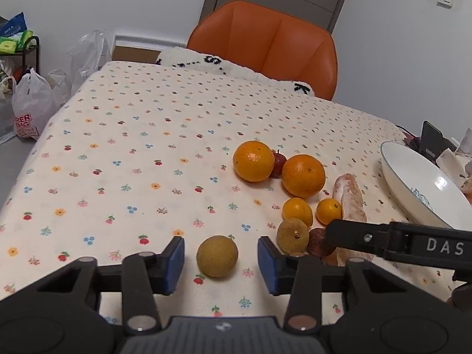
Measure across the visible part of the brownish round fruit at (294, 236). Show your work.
Physical size ≈ 2.4 cm
Edge pixels: (276, 236), (308, 236)
Size in pixels = 308 - 276 = 32 px
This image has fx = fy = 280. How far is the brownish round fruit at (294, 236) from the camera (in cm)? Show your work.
Depth = focal length · physical size / size in pixels = 280 · 2.4 / 32 = 21.0 cm
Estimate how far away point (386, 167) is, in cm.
30.8
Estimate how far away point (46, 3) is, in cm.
115.7
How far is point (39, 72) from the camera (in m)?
1.424
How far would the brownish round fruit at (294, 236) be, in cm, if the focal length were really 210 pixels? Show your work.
Depth = focal length · physical size / size in pixels = 210 · 2.4 / 32 = 15.8 cm
